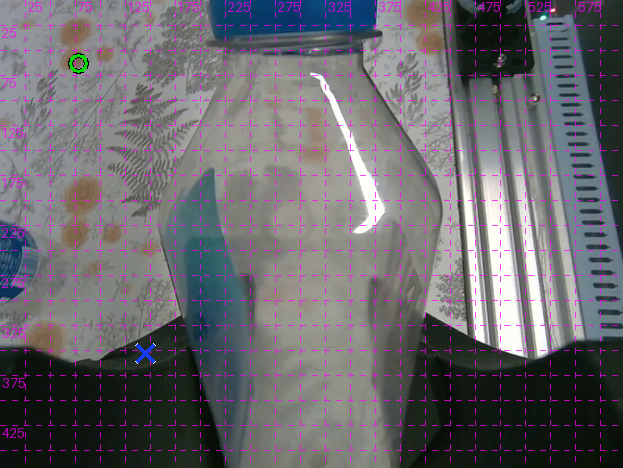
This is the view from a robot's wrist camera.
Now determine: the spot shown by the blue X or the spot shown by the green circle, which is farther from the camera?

spot shown by the green circle

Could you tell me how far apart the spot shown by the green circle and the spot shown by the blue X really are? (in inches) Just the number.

19.0

